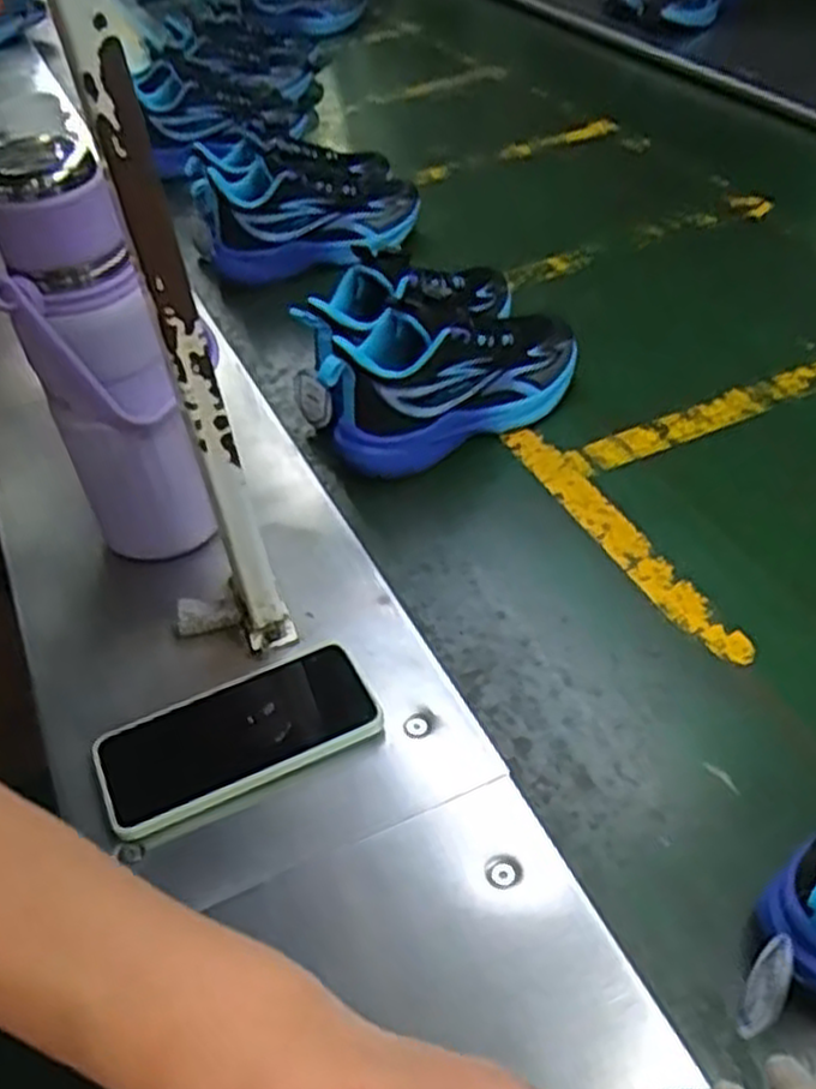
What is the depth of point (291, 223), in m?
0.934
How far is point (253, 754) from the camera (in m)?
0.538
